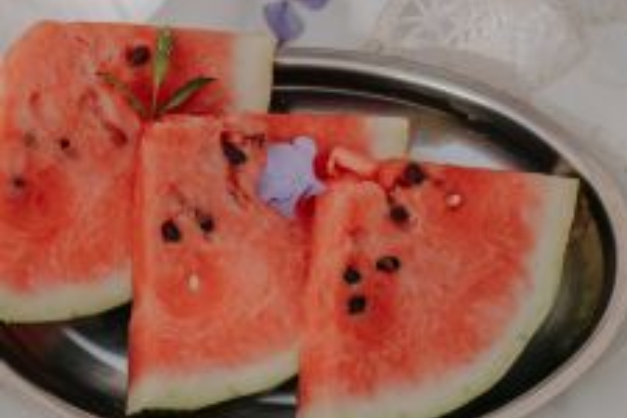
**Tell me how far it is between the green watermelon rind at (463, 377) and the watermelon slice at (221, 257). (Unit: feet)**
0.4 feet

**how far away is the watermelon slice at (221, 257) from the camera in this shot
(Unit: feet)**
4.3 feet

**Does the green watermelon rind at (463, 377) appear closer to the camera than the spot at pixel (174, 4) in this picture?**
yes

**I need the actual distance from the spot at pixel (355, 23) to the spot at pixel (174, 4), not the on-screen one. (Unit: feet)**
0.3 feet

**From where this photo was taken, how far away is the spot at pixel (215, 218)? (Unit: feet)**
4.4 feet

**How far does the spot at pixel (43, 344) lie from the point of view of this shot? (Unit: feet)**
4.4 feet

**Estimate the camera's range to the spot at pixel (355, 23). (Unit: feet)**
4.9 feet

